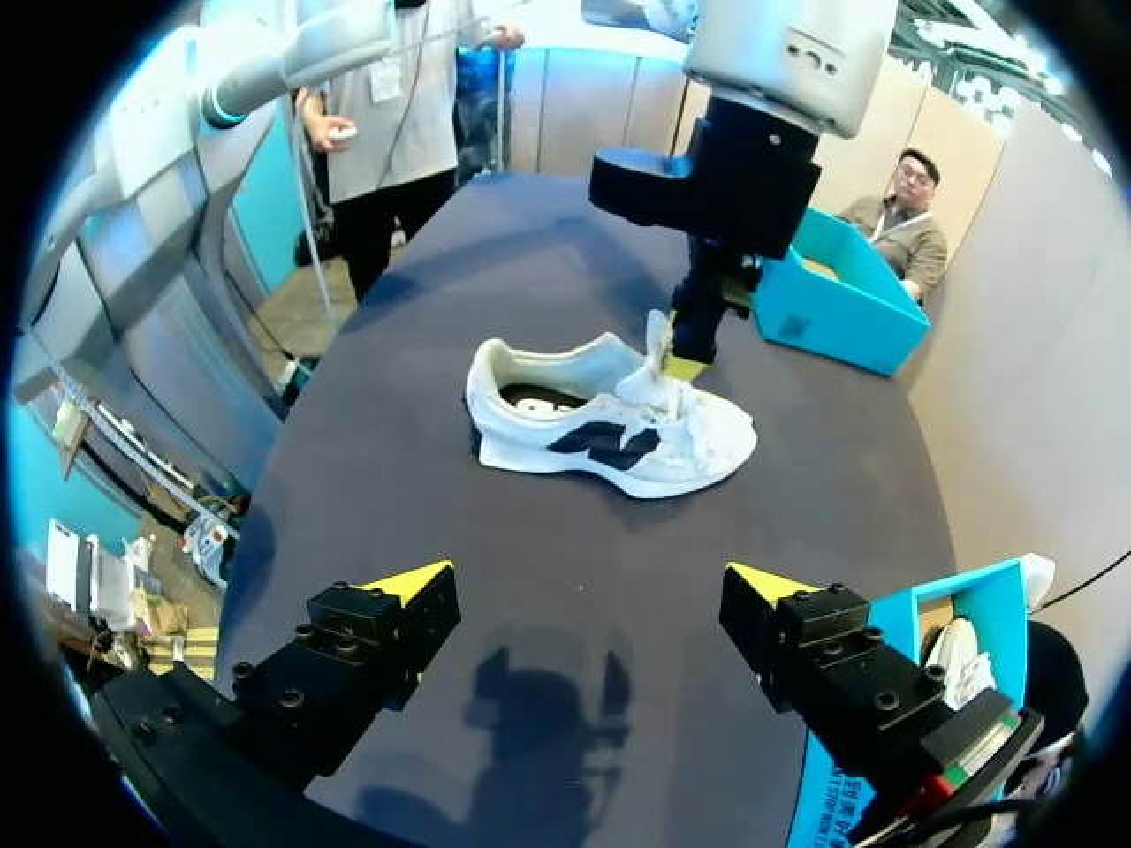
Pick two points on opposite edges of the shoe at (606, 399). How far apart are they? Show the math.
Physical size ≈ 14.5 cm
Opposite edges: (596, 339), (623, 490)
Apparent size = √((623 − 596)² + (490 − 339)²) = 153 px
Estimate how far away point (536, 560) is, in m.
0.322
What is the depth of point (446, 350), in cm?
44.5
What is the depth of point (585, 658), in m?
0.278
